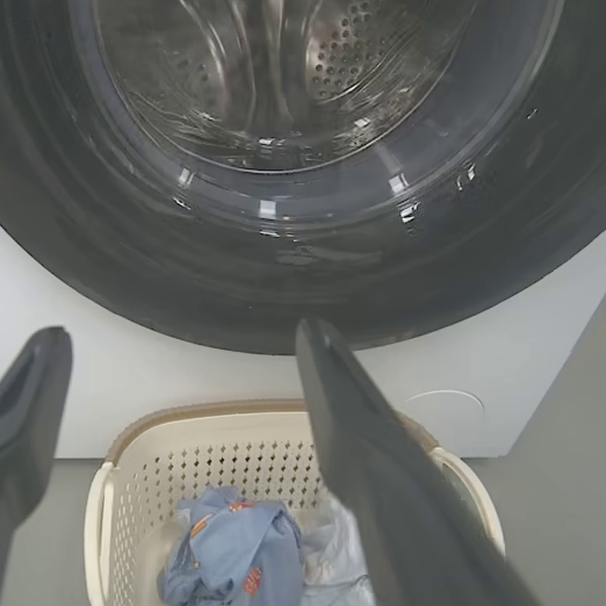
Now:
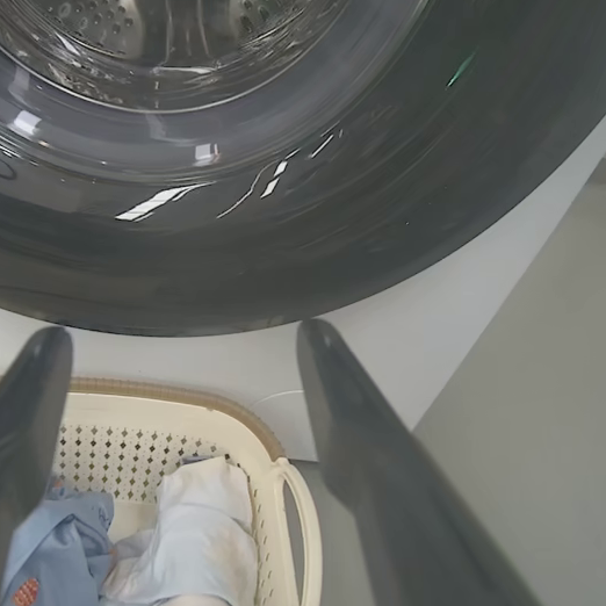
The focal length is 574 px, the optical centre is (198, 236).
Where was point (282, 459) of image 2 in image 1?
[438, 448]
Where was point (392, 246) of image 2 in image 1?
[523, 255]
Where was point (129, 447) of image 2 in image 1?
[292, 458]
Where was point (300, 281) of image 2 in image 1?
[447, 293]
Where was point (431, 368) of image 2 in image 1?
[544, 357]
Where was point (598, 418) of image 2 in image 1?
out of view
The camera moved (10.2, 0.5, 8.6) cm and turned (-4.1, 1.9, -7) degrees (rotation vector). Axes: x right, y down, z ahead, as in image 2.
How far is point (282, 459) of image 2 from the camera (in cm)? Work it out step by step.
Same point in image 1: (438, 448)
Lens distortion: small
Without the rotation = (438, 448) rotated by (4.1, -1.9, 7) degrees = (386, 425)
Shift in x = 386 − 282 = 104 px
Pixels from centre = 386 − 198 = 188 px
Depth = (focal length × move right − pixels from centre × move ahead) / shift = (574 × 10.2 − 188 × 8.6) / 104 = (5854.8 − 1616.8) / 104 = 4238 / 104 = 40.8 cm
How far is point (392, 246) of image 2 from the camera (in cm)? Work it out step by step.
Same point in image 1: (523, 255)
Lens distortion: small
Without the rotation = (523, 255) rotated by (4.1, -1.9, 7) degrees = (496, 252)
Shift in x = 496 − 392 = 104 px
Pixels from centre = 496 − 198 = 298 px
Depth = (focal length × move right − pixels from centre × move ahead) / shift = (574 × 10.2 − 298 × 8.6) / 104 = (5854.8 − 2562.8) / 104 = 3292 / 104 = 31.7 cm
